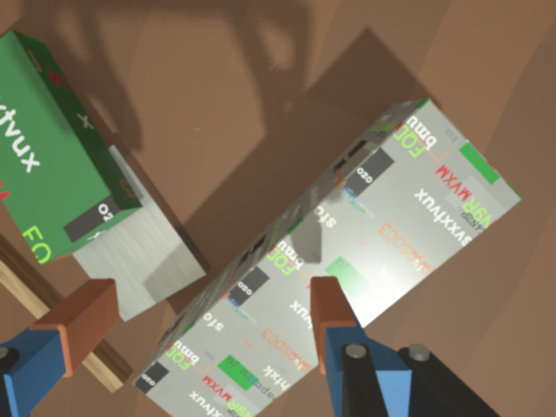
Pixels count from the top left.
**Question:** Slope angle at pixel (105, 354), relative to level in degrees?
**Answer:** 90

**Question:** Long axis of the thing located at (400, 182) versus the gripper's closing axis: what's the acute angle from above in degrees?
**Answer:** 46

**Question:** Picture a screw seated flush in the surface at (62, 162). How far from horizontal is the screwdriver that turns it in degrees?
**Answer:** 81

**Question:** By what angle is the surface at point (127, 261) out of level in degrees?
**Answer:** 0

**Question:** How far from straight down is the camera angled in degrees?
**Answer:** 15

